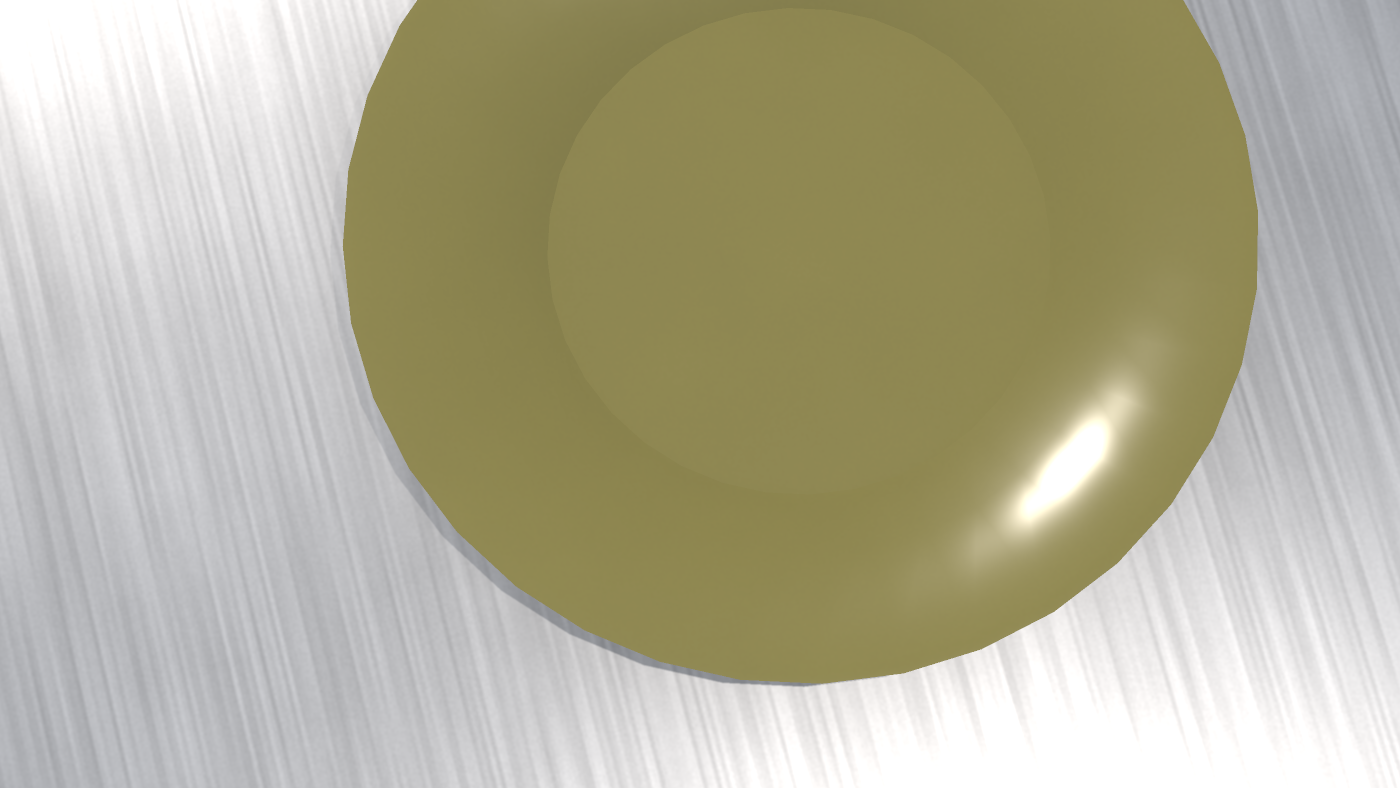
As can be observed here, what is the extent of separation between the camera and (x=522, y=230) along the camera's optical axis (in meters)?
0.592

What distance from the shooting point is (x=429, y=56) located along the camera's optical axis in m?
0.590

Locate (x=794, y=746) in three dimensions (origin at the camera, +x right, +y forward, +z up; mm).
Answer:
(16, 579, -58)

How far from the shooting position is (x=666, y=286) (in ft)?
1.943

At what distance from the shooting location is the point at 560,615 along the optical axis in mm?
584

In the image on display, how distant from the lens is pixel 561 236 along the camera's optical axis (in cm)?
59.4

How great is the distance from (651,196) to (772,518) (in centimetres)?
6.0

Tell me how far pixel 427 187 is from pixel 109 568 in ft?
0.272

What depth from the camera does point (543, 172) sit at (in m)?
0.595

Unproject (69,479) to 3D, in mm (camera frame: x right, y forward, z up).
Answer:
(-106, 589, -14)

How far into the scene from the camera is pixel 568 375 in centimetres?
58.8

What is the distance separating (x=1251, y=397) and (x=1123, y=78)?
0.190ft

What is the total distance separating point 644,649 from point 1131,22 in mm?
135

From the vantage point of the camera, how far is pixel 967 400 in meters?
0.588

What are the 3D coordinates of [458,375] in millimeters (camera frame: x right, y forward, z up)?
(-40, 580, 3)

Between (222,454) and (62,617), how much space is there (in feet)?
0.124

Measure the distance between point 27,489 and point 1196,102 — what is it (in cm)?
20.7

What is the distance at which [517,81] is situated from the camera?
0.594 metres
